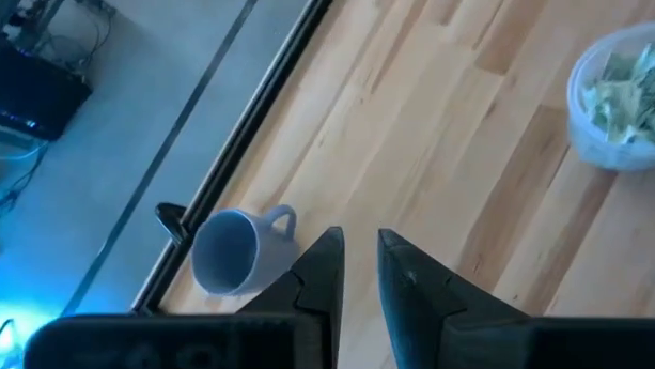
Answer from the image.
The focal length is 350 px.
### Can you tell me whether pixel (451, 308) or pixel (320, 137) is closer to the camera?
pixel (451, 308)

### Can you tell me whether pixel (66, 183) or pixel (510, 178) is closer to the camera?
pixel (510, 178)

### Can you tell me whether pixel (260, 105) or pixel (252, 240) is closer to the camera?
pixel (252, 240)

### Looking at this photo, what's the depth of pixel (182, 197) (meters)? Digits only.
1.863

